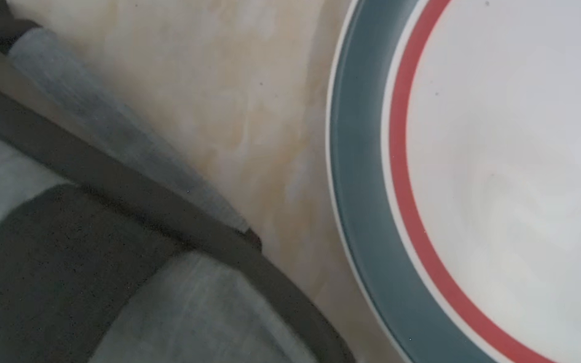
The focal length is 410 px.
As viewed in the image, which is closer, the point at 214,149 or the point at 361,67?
the point at 361,67

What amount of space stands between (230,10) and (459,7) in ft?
0.274

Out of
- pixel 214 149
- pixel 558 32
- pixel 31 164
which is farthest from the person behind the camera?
pixel 214 149

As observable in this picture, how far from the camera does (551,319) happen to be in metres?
0.114

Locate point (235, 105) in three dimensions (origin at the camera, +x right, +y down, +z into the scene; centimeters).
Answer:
(-1.9, -2.7, 15.5)

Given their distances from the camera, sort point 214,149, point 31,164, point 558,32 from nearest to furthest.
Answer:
1. point 558,32
2. point 31,164
3. point 214,149

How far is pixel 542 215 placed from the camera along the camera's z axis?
113 mm

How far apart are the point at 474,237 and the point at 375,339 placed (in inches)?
1.82

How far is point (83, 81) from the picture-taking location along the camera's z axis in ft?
0.560

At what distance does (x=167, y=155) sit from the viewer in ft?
0.524

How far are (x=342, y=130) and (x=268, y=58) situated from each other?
0.139 feet

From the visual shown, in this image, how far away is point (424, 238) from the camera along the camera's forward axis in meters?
0.124

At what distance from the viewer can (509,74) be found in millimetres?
113

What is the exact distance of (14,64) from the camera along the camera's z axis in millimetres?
182

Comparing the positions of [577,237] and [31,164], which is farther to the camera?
[31,164]

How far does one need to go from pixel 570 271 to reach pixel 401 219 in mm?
49

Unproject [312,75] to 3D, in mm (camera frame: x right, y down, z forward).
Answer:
(8, -35, 144)

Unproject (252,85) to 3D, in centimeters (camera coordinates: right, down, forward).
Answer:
(-1.3, -3.4, 15.2)

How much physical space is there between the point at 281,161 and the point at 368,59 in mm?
47

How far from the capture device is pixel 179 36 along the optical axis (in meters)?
0.163

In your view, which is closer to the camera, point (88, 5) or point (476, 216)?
point (476, 216)

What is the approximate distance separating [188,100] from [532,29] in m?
0.122

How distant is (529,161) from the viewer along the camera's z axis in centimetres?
11.4
